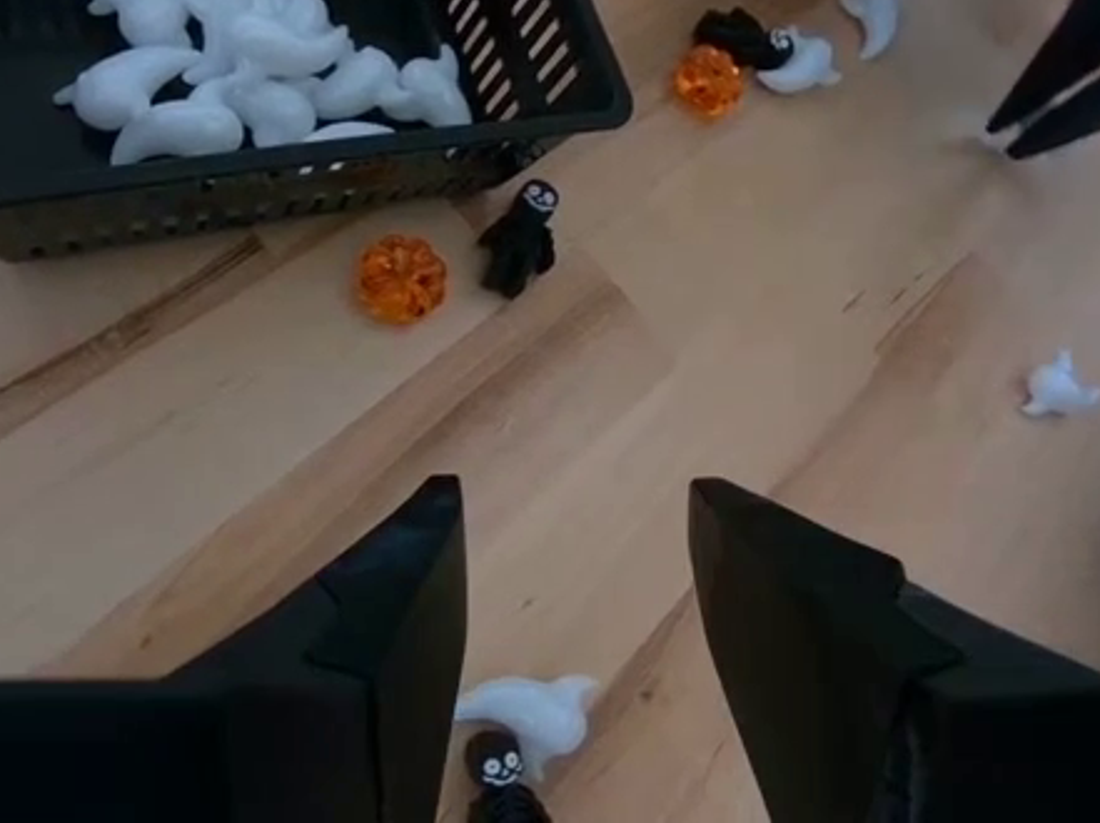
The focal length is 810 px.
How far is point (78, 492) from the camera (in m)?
0.176
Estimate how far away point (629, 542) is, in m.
0.219
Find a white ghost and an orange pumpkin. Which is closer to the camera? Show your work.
White ghost: at (540, 709), depth ≈ 18.7 cm
Orange pumpkin: at (400, 263), depth ≈ 21.1 cm
Comparison: 18.7 < 21.1
Closer to the camera: white ghost
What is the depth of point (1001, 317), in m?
0.301
